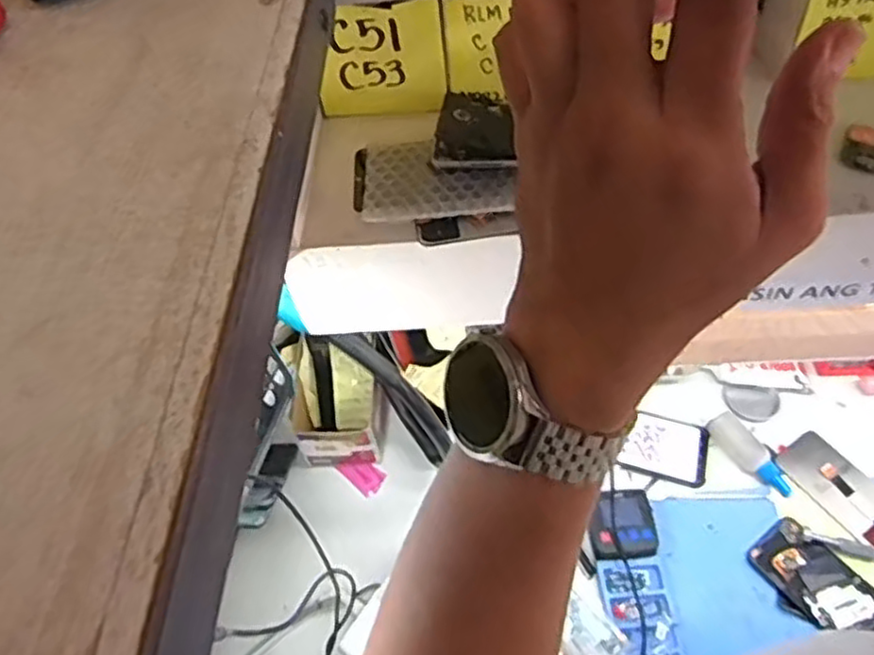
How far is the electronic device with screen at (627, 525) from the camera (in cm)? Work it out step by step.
Opposite edges: (626, 489), (626, 559)
True span ≈ 7.9 cm
Apparent span = 559 - 489 = 70 px
Focal length ≈ 710 px
Depth = focal length * true span / apparent span = 710 * 7.9 / 70 = 80.1 cm
